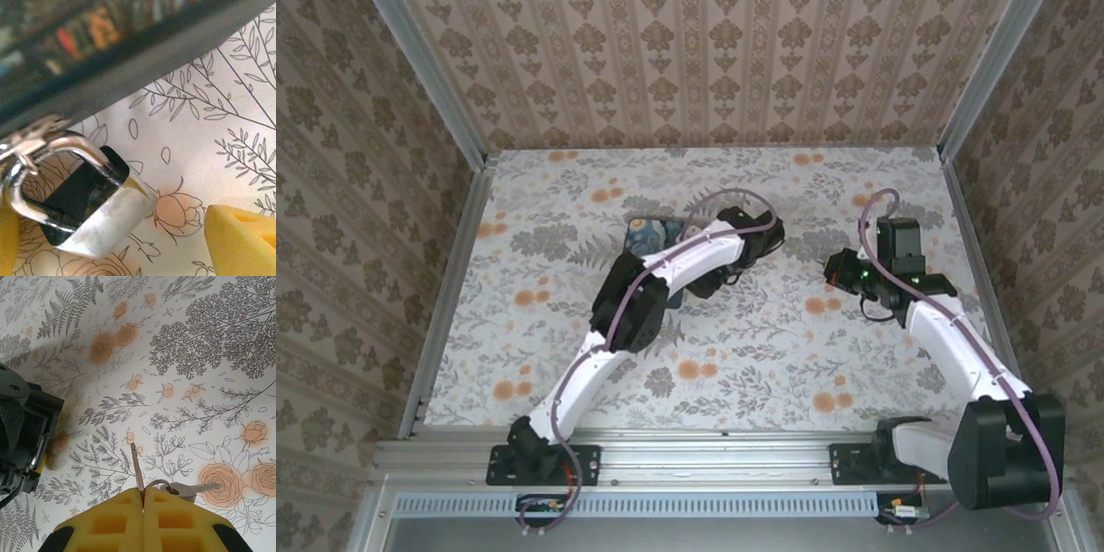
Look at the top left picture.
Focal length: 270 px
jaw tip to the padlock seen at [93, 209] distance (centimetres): 1.8
